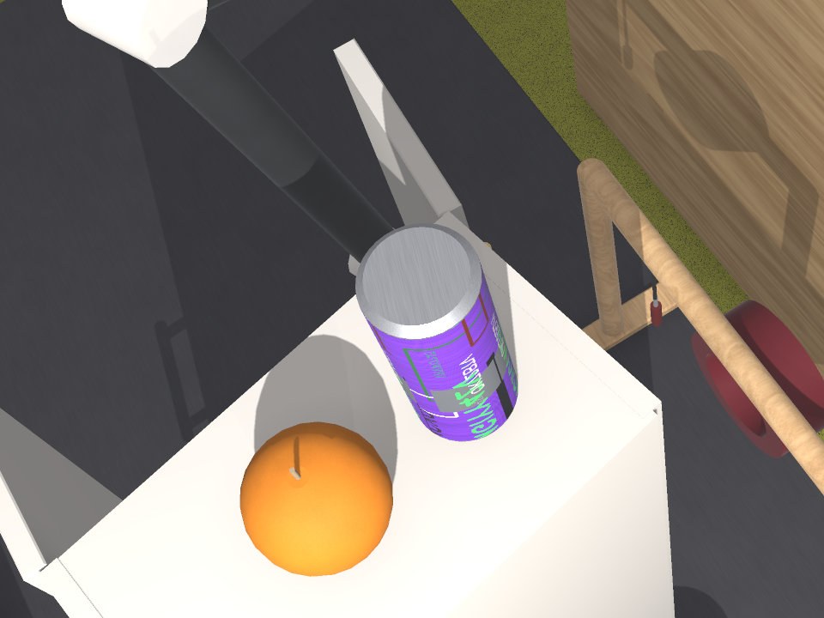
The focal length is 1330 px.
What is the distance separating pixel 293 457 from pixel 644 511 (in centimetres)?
24.5

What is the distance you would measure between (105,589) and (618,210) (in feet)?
1.71

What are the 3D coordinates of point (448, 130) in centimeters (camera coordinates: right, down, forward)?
(4.0, -19.7, 146.2)

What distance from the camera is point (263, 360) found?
1.39 metres

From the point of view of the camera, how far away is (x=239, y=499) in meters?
0.66

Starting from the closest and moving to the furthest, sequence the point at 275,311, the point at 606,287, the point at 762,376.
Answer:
the point at 762,376 < the point at 606,287 < the point at 275,311

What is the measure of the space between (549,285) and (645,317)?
10.7 centimetres

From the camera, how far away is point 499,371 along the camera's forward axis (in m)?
0.60

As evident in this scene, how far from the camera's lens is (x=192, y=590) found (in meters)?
0.65

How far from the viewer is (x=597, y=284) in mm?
1210

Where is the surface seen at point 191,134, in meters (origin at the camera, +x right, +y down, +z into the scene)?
(-0.253, -0.201, 1.526)

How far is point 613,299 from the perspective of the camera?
1234 millimetres

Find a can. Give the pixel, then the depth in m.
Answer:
[439, 330], 0.534 m

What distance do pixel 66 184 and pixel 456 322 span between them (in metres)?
1.09

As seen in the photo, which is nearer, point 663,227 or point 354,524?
point 354,524

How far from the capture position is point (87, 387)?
1.41m

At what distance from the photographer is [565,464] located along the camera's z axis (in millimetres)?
637

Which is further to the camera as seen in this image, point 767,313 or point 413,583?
point 767,313
